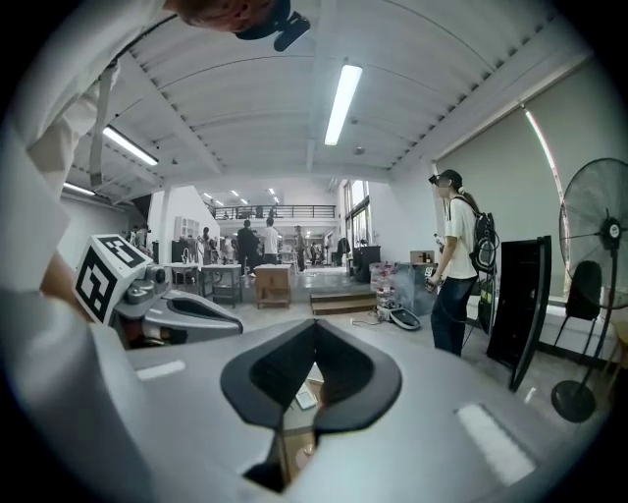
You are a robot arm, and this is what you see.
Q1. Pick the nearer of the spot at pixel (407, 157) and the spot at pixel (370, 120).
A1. The spot at pixel (370, 120)

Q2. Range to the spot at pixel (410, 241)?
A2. 2.58 metres

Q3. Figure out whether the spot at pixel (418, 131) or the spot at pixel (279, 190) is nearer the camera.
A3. The spot at pixel (418, 131)

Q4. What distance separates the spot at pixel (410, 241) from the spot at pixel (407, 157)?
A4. 1.65 metres

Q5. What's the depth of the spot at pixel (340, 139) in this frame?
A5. 2.17 metres

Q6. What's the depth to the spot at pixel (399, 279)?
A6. 2.20 metres

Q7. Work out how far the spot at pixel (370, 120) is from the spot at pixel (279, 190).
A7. 3.66 metres

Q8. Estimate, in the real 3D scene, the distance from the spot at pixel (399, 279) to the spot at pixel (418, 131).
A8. 2.45 metres

